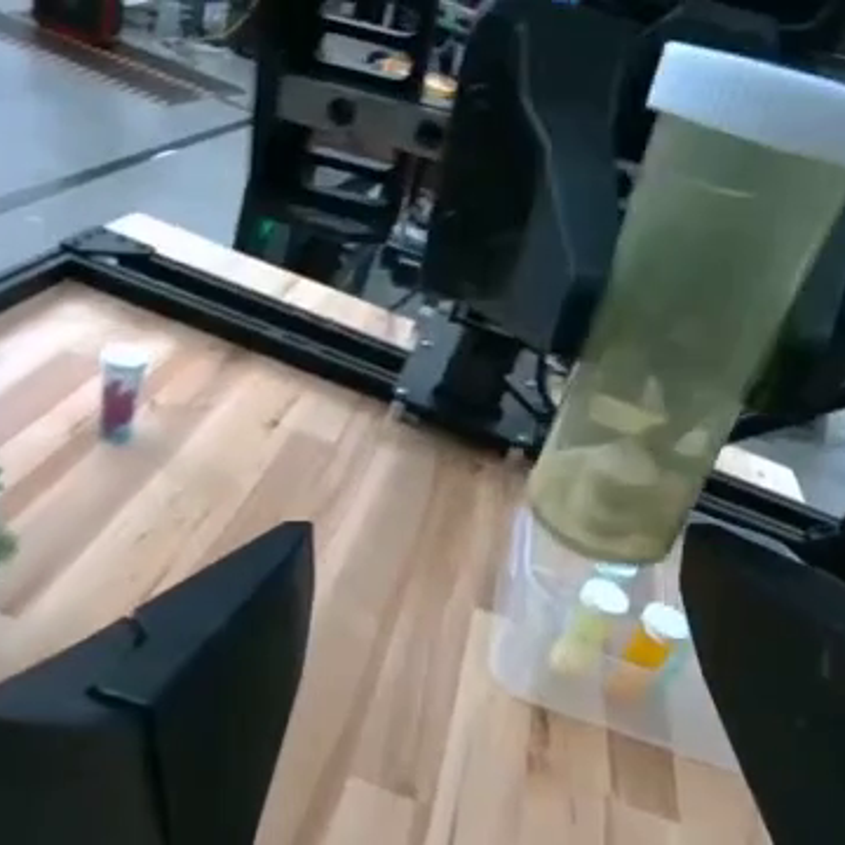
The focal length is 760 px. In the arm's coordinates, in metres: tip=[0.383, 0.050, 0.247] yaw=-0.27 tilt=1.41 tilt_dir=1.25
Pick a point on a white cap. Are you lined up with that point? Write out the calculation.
White cap: at (771, 104)
Spot straight below the gripper: (514, 561)
Gap right in the image ≈ 0.003 m
Gap up in the image ≈ -0.004 m
Image right, in the arm's axes = (cos(yaw), sin(yaw)) = (cos(-0.27), sin(-0.27)) = (0.964, -0.267)
Image up, in the arm's axes = (-sin(yaw), cos(yaw)) = (0.267, 0.964)
Move = gap right * image right + gap up * image up = 0.003 * (0.964, -0.267) + (-0.004) * (0.267, 0.964) = (0.002, -0.005) m
Goal = tip + move = (0.383, 0.050) + (0.002, -0.005) = (0.385, 0.045) m
Distance to move = sqrt(0.002^2 + (-0.005)^2) = 0.005 m
Lined up (within 0.02 m)? 0.005 < 0.02, so yes
